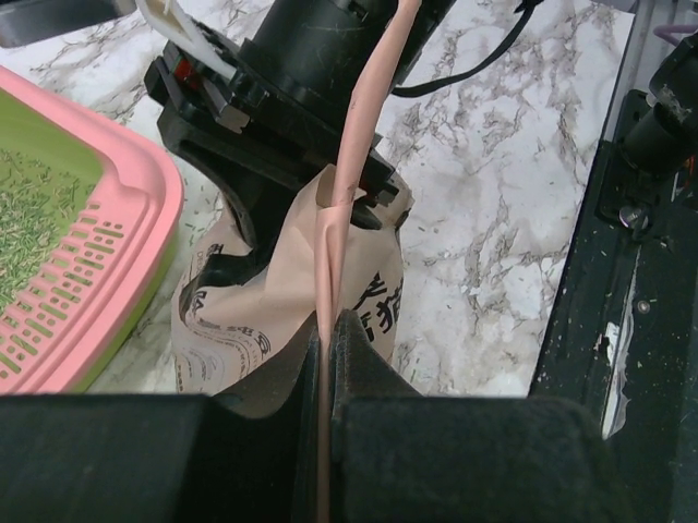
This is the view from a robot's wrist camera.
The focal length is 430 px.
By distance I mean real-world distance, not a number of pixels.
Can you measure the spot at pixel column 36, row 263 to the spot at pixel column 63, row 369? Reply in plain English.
The direct distance between the spot at pixel column 36, row 263 and the spot at pixel column 63, row 369 works out to 6.5 inches.
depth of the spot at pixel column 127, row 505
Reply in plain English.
From where the picture was taken, the spot at pixel column 127, row 505 is about 1.1 inches away.
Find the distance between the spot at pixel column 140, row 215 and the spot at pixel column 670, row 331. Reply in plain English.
The distance from the spot at pixel column 140, row 215 to the spot at pixel column 670, row 331 is 18.6 inches.
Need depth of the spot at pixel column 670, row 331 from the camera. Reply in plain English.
From the viewpoint of this photo, the spot at pixel column 670, row 331 is 15.6 inches away.
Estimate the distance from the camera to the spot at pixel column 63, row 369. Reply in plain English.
The range from the camera to the spot at pixel column 63, row 369 is 10.8 inches.
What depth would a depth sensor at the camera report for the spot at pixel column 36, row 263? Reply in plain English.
The range from the camera to the spot at pixel column 36, row 263 is 15.1 inches.
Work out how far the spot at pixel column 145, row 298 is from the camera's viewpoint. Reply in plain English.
The estimated depth of the spot at pixel column 145, row 298 from the camera is 14.0 inches.
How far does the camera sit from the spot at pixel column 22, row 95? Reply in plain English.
The z-distance from the camera to the spot at pixel column 22, row 95 is 12.3 inches.
